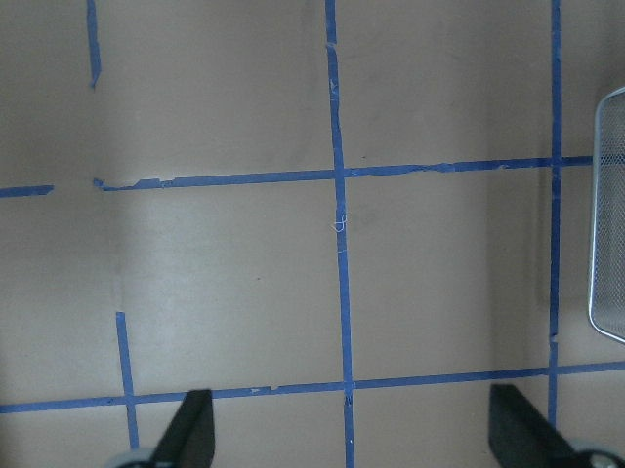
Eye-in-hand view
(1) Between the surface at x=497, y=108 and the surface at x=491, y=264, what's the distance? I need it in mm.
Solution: 171mm.
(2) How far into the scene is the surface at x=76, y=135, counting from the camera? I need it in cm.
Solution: 46.9cm.
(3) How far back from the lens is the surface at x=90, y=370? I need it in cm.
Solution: 50.0cm.
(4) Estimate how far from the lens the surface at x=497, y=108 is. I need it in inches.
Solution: 19.1in.
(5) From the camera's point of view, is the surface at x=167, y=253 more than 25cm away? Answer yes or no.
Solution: Yes.
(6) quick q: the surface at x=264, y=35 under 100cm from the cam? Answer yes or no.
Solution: Yes.
